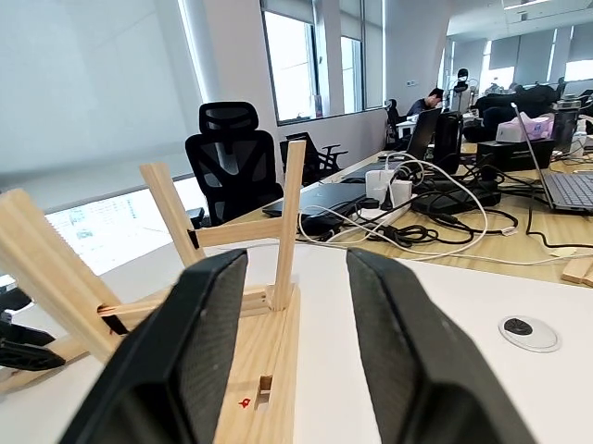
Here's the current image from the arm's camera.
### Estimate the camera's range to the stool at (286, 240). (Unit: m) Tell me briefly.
The stool at (286, 240) has a depth from the camera of 0.347 meters.

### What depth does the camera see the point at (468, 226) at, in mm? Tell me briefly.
The depth of the point at (468, 226) is 615 millimeters.

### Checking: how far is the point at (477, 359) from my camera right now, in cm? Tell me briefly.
The camera is separated from the point at (477, 359) by 5.4 centimeters.

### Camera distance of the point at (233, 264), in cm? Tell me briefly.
The camera sees the point at (233, 264) at a depth of 8.6 centimeters.

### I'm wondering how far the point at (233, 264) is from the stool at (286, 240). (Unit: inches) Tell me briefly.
From the stool at (286, 240) to the point at (233, 264) it is 10.3 inches.

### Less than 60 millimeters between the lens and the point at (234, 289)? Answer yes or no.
no

